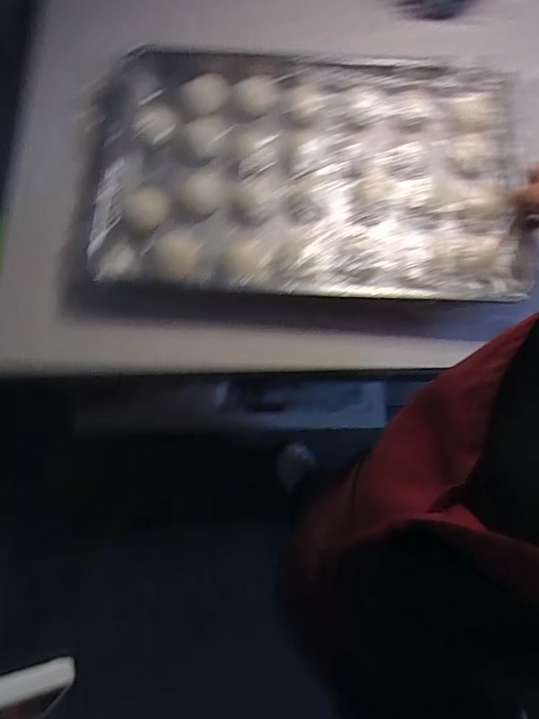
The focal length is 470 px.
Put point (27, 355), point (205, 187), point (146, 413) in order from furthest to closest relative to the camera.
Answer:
point (146, 413) → point (205, 187) → point (27, 355)

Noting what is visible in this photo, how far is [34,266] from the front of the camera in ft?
2.305

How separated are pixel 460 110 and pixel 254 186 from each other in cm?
34.3

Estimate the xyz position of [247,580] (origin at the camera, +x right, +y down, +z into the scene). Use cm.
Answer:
(-5.9, 59.7, 129.4)

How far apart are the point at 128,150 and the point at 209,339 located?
314 mm

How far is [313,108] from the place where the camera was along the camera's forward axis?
724 millimetres

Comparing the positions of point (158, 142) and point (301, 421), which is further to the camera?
point (301, 421)

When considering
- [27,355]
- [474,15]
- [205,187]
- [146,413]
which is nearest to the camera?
[27,355]

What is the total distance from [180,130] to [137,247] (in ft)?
0.713

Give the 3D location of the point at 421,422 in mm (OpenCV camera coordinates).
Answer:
(96, 39, 297)

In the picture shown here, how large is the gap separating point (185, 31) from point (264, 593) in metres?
1.407

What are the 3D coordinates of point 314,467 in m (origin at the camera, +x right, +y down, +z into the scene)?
(0.128, 0.306, 1.351)

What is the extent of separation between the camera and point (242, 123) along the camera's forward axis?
2.401ft

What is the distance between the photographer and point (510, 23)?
0.762m

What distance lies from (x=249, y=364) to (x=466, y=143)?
0.462 m

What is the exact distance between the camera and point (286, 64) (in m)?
0.724

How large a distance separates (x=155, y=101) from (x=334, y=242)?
1.212ft

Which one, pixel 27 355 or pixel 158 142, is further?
pixel 158 142

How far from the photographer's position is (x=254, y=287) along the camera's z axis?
62.1 centimetres

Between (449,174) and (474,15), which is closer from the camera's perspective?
(449,174)

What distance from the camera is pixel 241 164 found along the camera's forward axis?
2.247 ft

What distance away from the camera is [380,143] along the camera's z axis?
0.701 metres

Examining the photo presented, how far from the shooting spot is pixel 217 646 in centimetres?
122.8
